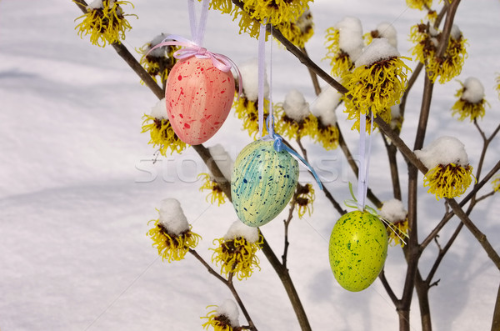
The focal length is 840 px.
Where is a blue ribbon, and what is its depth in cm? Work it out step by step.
Position in the image: (285, 147)
Edges: (266, 118), (322, 189)
Apparent size = √((322 − 266)² + (189 − 118)²) = 90 px
Actual size ≈ 5.9 cm
Distance = focal length × actual size ÷ apparent size = 840 × 5.9 ÷ 90 = 55.1 cm
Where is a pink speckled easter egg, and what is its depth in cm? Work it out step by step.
Position in the image: (197, 99)
Edges: (193, 144), (202, 58)
Apparent size = √((202 − 193)² + (144 − 58)²) = 86 px
Actual size ≈ 5.8 cm
Distance = focal length × actual size ÷ apparent size = 840 × 5.8 ÷ 86 = 56.7 cm
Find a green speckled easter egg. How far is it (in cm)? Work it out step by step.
Position in the image: (262, 183)
Edges: (251, 226), (272, 142)
Apparent size = √((272 − 251)² + (226 − 142)²) = 87 px
Actual size ≈ 5.7 cm
Distance = focal length × actual size ÷ apparent size = 840 × 5.7 ÷ 87 = 55.0 cm
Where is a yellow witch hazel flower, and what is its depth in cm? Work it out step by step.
Position in the image: (375, 82)
Edges: (357, 129), (390, 44)
Apparent size = √((390 − 357)² + (129 − 44)²) = 91 px
Actual size ≈ 5.8 cm
Distance = focal length × actual size ÷ apparent size = 840 × 5.8 ÷ 91 = 53.5 cm
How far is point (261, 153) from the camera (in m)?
0.548
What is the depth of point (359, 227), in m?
0.588
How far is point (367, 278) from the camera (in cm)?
59.5
